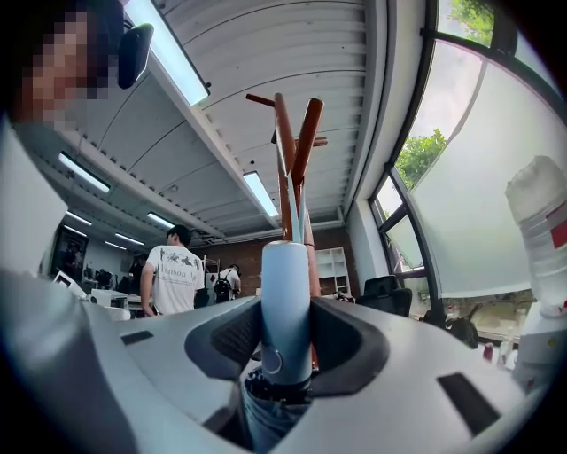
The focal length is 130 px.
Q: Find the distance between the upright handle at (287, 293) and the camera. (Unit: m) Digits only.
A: 0.077
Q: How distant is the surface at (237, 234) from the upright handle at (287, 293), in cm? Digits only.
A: 429.4
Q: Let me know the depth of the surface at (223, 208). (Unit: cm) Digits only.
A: 299.2
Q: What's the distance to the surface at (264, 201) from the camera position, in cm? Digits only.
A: 225.6
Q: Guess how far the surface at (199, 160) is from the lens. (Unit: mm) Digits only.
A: 1699
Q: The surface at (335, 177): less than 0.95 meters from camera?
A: No.
